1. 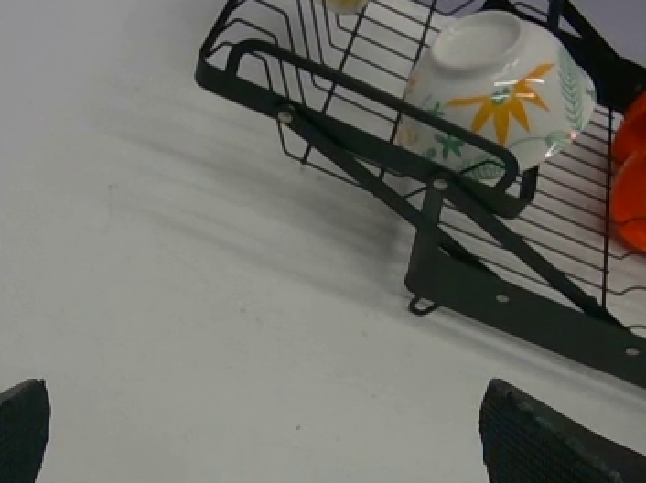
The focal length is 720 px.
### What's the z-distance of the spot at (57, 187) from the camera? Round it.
18 in.

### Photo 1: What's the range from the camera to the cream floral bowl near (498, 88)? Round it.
16 in.

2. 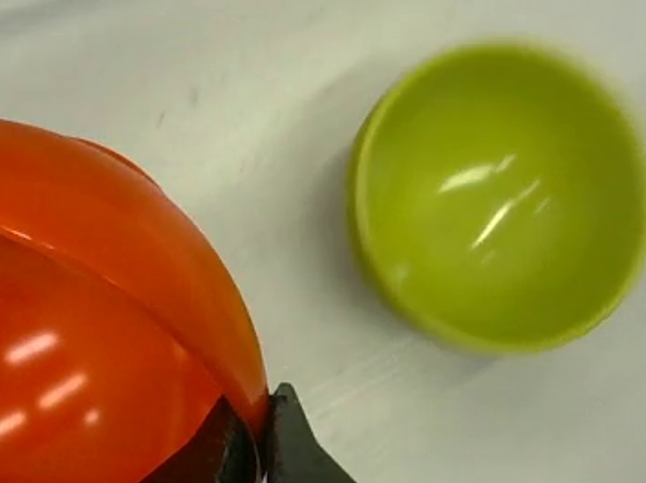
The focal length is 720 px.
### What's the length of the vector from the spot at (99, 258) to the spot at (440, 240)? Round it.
8 in.

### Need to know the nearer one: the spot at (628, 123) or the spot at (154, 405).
The spot at (154, 405).

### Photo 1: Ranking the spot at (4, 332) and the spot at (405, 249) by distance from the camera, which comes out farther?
The spot at (405, 249).

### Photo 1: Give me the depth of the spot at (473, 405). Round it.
19 in.

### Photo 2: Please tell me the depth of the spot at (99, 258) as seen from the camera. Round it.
4 in.

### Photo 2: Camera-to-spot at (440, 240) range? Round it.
11 in.

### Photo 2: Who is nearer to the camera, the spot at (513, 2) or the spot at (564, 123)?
The spot at (564, 123).

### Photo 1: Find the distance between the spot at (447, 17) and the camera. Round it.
26 in.

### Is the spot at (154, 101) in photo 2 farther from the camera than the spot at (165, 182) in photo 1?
No.

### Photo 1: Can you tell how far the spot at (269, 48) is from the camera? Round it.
15 in.

